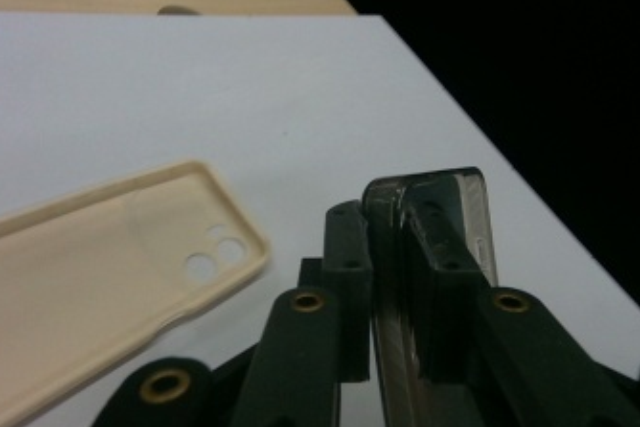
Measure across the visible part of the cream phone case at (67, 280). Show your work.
Physical span ≈ 8.3 cm
Opposite edges: (25, 211), (116, 360)
Apparent span = √((116 − 25)² + (360 − 211)²) = 175 px
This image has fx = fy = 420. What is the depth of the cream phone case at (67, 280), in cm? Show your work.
Distance = focal length × physical span / apparent span = 420 × 8.3 / 175 = 19.9 cm
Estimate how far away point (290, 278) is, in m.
0.252
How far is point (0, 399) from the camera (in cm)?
15.9
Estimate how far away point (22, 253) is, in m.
0.188
